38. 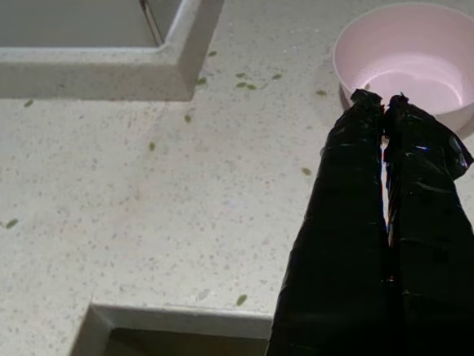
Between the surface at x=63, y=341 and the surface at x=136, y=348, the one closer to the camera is the surface at x=63, y=341.
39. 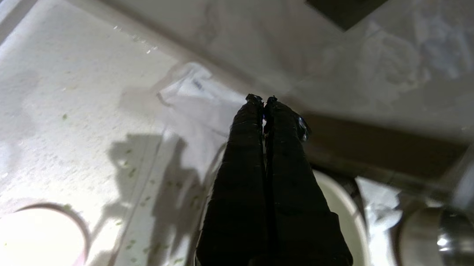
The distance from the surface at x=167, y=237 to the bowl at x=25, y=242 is 7.4 inches.
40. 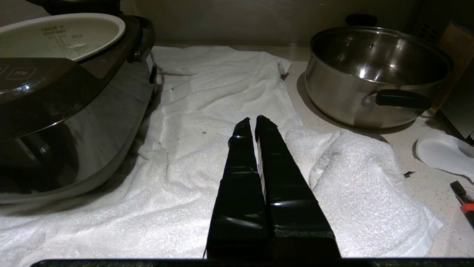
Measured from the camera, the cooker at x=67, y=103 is 9.3 inches away.
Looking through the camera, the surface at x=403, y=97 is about 12.7 inches away.
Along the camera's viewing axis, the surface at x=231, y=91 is 20.3 inches out.
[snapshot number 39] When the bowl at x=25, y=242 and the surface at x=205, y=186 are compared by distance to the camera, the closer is the bowl at x=25, y=242.
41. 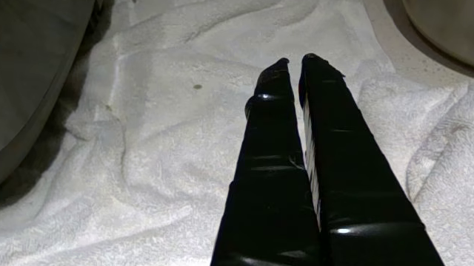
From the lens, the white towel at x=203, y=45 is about 18.6 inches away.
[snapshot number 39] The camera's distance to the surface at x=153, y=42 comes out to 22.2 inches.
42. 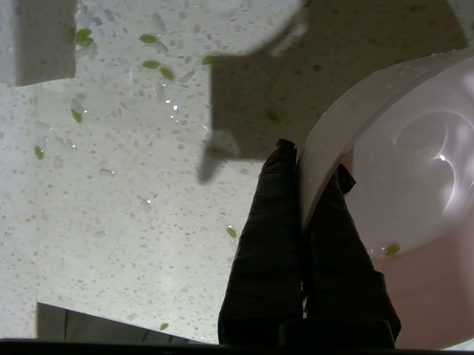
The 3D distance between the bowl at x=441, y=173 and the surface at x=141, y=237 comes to 7.6 inches.
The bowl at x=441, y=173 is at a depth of 6.4 inches.
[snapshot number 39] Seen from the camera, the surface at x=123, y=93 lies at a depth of 19.6 inches.
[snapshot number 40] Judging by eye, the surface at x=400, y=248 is 9.6 inches from the camera.
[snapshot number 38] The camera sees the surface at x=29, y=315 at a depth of 12.8 inches.
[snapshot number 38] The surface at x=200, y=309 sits 11.9 inches from the camera.
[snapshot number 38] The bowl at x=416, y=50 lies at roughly 14.6 inches from the camera.
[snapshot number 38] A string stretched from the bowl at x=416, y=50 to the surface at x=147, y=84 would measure 7.5 inches.
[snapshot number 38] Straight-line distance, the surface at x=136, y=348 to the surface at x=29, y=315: 2.8 inches.
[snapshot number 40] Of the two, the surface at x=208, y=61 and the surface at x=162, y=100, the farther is the surface at x=208, y=61.
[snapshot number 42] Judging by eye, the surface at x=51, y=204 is 8.9 inches from the camera.
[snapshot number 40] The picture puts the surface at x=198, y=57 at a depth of 24.1 inches.
